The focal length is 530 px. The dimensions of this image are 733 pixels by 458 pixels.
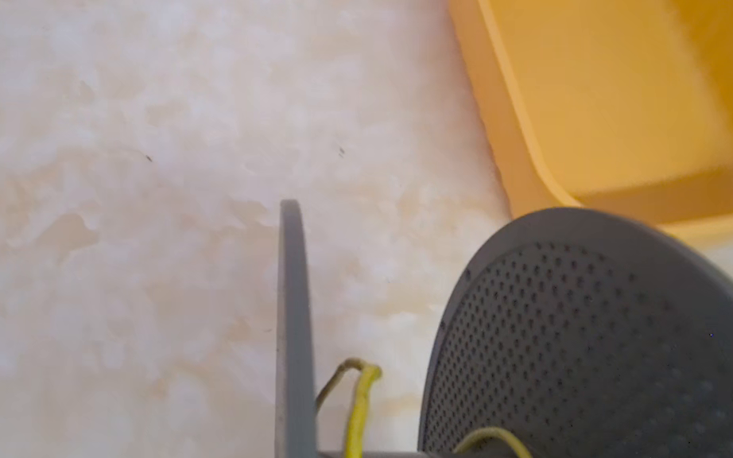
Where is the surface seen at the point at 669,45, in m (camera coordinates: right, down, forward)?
(0.190, -0.105, 0.395)

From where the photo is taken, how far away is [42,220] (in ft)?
1.031

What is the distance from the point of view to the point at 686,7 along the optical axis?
0.394 m

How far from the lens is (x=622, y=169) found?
13.96 inches

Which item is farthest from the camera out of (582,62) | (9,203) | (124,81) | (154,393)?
(582,62)

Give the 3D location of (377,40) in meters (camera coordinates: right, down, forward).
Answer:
(0.003, -0.117, 0.390)

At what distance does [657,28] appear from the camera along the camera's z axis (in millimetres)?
402

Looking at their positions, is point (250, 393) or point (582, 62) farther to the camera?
point (582, 62)

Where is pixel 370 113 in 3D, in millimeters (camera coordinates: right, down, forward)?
(-1, -68, 365)

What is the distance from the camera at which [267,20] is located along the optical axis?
393 millimetres

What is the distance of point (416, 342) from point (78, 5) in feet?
1.086

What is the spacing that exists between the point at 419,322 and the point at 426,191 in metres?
0.079

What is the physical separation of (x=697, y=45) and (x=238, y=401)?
351mm

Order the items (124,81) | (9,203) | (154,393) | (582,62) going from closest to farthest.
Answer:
1. (154,393)
2. (9,203)
3. (124,81)
4. (582,62)

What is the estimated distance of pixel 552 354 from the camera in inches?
4.69

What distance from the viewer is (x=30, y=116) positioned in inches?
13.63

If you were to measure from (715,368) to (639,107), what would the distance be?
325 millimetres

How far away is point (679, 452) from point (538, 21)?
355 mm

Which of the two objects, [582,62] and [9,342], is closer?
[9,342]

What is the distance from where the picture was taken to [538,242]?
12.8 cm

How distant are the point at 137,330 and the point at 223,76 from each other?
0.566 ft

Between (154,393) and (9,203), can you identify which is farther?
(9,203)

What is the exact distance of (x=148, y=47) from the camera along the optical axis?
37.7 centimetres
